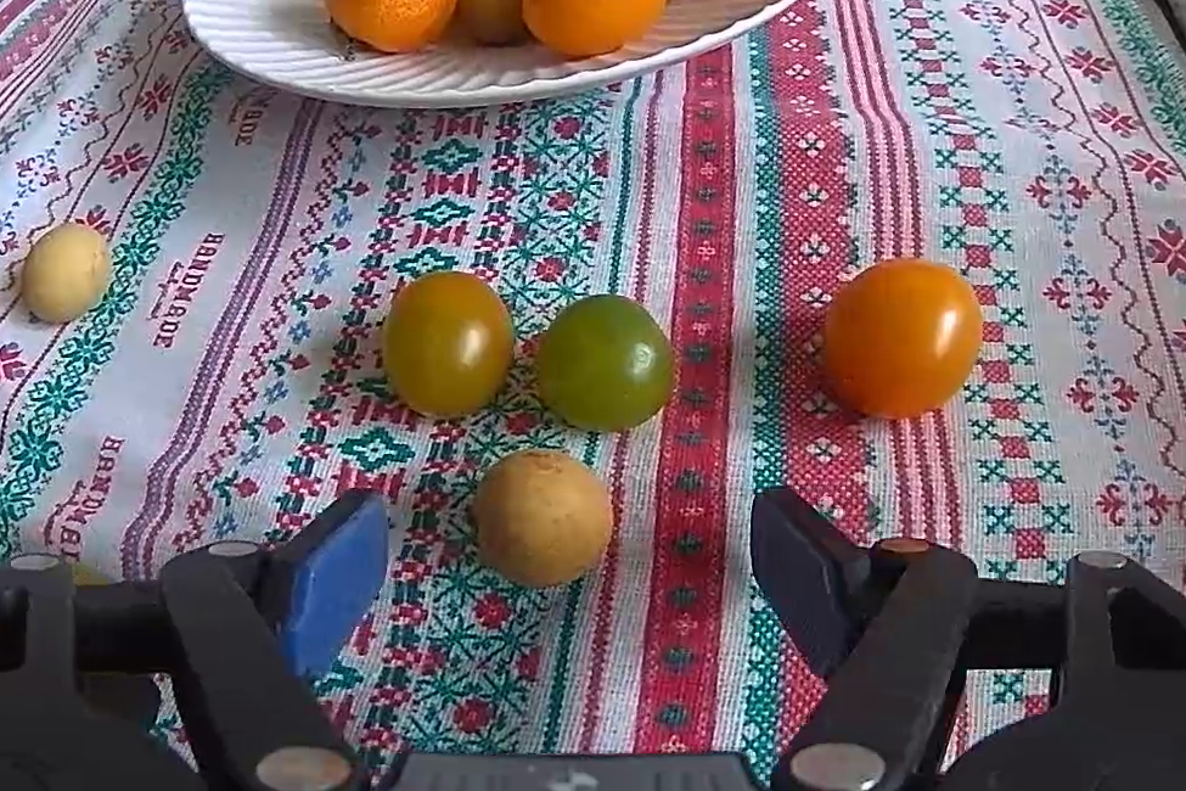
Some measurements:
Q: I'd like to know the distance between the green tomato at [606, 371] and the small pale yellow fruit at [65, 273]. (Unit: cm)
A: About 15.1 cm
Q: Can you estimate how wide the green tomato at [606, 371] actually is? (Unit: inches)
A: About 1.1 in
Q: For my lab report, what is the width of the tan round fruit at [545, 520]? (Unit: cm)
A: About 2.4 cm
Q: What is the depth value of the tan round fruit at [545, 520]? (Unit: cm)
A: About 15.6 cm
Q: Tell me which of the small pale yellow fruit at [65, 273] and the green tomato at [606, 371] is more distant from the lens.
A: The small pale yellow fruit
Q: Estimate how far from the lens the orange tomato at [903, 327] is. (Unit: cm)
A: About 16.9 cm
